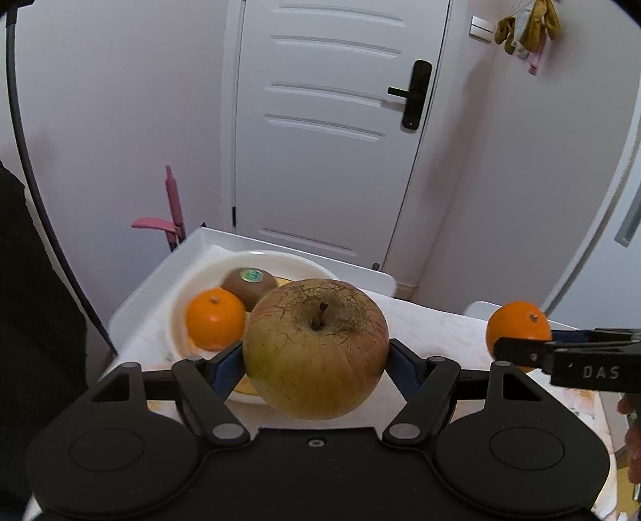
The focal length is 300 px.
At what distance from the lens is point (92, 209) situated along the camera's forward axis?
0.60 m

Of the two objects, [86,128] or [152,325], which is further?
[86,128]

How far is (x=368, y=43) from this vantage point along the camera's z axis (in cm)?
80.2

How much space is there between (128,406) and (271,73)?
1.21 metres

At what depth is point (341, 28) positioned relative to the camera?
0.78 m

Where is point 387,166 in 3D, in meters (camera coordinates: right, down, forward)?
(0.276, -0.432, 1.084)

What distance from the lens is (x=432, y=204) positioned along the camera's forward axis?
113.1cm

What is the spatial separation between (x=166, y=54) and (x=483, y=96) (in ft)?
3.49

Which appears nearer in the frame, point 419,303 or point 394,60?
point 394,60

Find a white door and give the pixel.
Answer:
(332, 132)

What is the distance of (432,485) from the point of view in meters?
0.04

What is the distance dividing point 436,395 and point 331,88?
1.14 m

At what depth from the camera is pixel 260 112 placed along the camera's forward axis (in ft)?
3.46

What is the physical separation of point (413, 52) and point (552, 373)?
1090 mm

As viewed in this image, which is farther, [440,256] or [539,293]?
[440,256]

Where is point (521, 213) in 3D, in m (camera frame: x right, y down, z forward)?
(0.444, -0.139, 0.525)

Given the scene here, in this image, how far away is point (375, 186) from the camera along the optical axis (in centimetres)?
115.0

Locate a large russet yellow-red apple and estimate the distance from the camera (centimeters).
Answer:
[316,348], 11.3 centimeters

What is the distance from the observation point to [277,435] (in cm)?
6.0

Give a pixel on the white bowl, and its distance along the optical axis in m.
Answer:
(280, 261), 0.363 m
